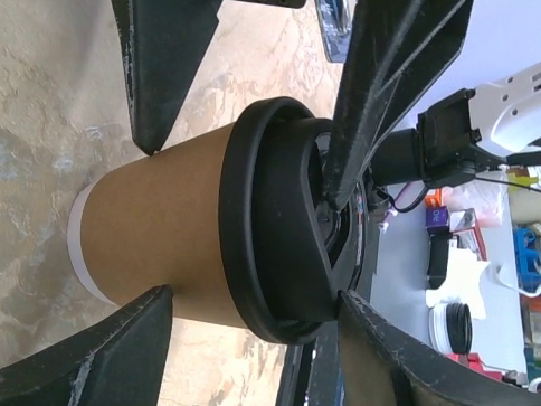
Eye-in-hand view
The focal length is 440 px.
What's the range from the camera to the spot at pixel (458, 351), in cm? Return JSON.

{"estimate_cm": 76}

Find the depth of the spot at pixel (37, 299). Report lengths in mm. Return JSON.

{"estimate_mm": 165}

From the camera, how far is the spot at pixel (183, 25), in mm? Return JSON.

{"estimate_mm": 170}

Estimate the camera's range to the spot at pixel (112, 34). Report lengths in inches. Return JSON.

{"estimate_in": 9}

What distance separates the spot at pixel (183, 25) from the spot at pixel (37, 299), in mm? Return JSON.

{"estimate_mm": 119}

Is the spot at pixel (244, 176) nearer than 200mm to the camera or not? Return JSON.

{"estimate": true}

